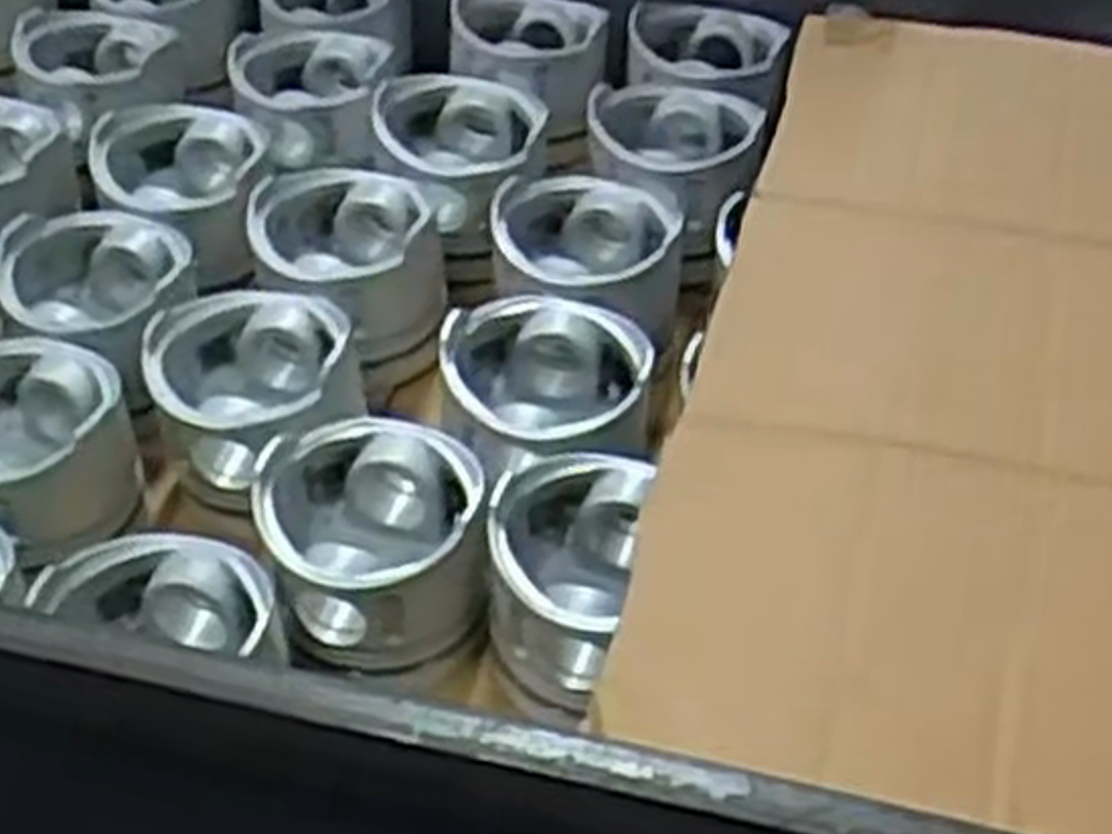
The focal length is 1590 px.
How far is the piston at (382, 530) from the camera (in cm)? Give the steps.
Edge pixels: (368, 417), (368, 673)
Actual span: about 12.1 cm
Span in the image = 673 - 417 = 256 px
Distance = focal length * actual span / span in the image = 1590 * 12.1 / 256 = 75.2 cm
